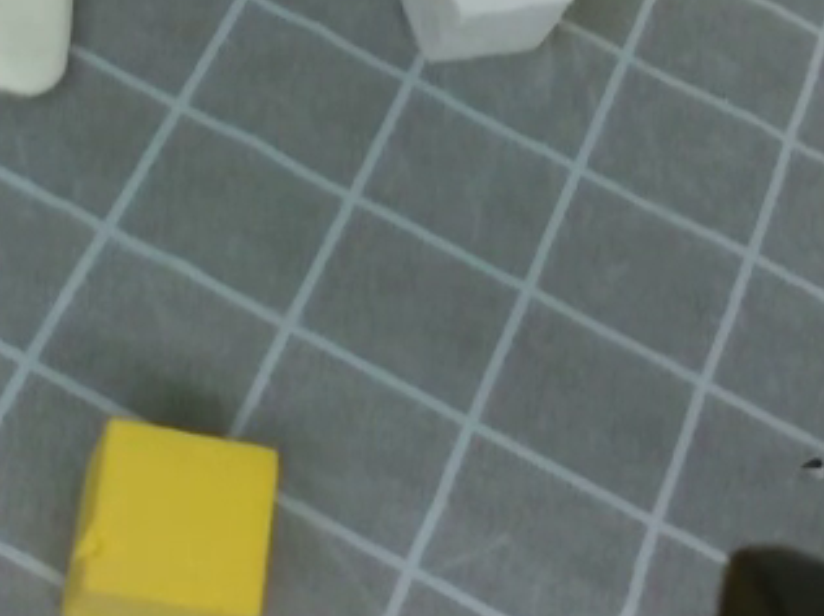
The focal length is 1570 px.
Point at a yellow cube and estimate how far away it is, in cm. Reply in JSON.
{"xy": [178, 505], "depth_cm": 31.4}
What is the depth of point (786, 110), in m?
0.436
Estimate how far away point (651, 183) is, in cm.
41.6
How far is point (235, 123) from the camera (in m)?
0.396
